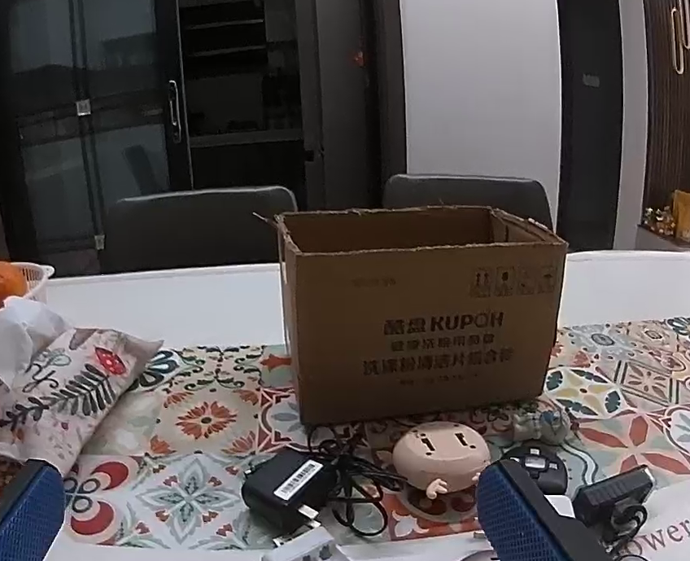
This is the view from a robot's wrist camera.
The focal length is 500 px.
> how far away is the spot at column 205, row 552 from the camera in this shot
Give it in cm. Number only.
28
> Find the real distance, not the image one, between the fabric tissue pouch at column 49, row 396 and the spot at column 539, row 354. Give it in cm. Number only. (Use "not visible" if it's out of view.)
41
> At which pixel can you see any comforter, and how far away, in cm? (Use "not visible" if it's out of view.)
not visible
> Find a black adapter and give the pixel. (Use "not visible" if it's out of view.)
column 282, row 485
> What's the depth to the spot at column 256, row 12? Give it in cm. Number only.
188
